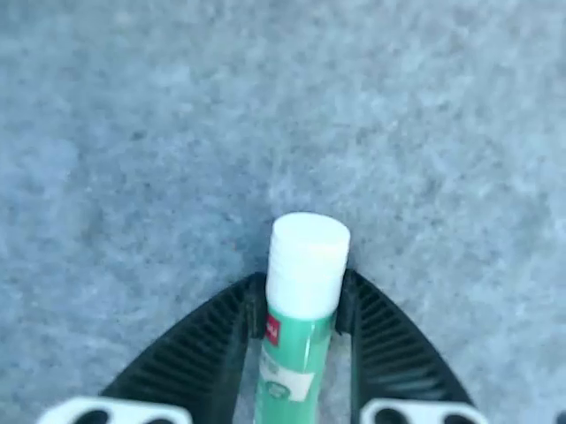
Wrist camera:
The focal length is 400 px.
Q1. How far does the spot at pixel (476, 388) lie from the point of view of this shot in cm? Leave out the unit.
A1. 13.8

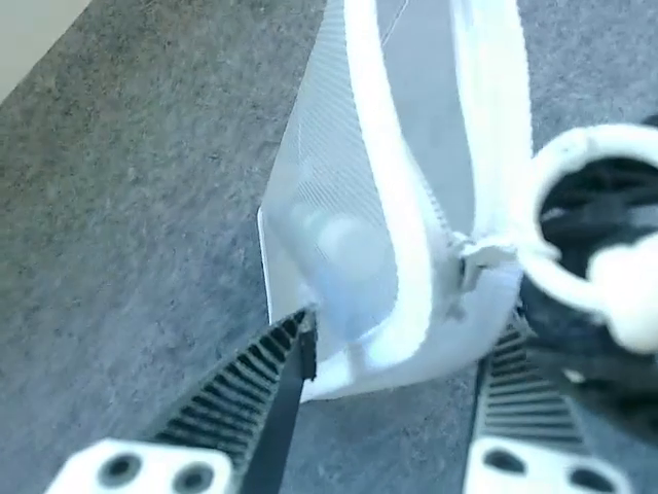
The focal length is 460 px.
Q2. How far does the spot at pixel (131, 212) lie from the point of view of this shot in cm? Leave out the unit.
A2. 35.5

